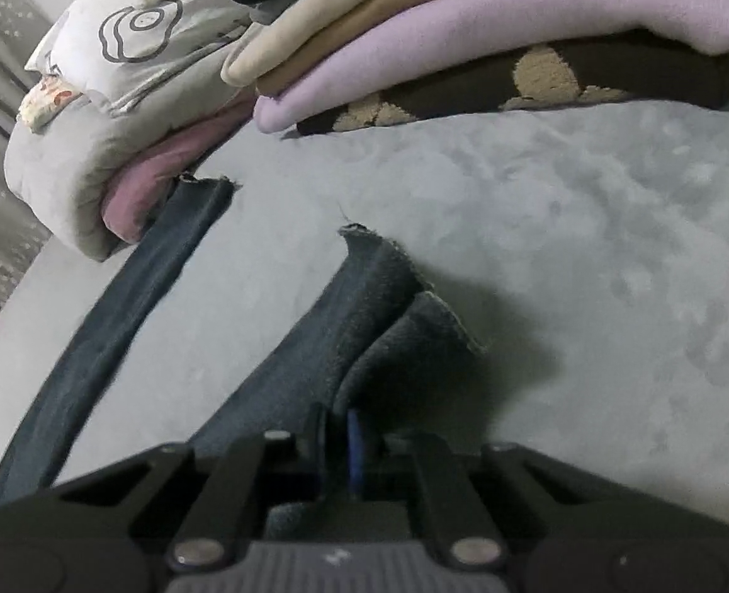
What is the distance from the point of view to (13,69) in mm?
1725

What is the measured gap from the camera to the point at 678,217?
0.179 metres

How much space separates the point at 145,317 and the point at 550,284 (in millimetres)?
398

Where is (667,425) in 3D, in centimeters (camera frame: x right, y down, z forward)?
(11.0, 4.5, 13.9)

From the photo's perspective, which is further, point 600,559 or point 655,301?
point 655,301

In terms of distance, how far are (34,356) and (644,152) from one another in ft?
2.971

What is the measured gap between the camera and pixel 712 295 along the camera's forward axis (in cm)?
15.2

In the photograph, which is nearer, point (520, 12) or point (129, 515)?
point (129, 515)

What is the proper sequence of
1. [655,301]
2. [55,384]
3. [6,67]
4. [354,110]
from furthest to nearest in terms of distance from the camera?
[6,67] → [55,384] → [354,110] → [655,301]

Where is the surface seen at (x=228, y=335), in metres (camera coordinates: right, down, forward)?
(-0.100, 0.029, 0.336)

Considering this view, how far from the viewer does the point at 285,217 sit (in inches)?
15.09

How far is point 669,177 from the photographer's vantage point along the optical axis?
0.633 ft

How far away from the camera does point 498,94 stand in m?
0.294

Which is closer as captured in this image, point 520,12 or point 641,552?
point 641,552

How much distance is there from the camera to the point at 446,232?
261 mm

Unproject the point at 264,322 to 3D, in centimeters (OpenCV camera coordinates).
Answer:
(-6.9, 1.8, 31.8)

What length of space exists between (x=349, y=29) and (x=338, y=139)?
0.114m

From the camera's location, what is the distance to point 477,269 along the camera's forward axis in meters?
0.233

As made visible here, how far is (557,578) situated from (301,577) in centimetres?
3.2

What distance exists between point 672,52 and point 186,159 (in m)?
0.591

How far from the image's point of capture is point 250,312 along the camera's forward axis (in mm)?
333

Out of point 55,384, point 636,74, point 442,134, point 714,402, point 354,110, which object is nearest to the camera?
point 714,402

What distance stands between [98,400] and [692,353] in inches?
19.41
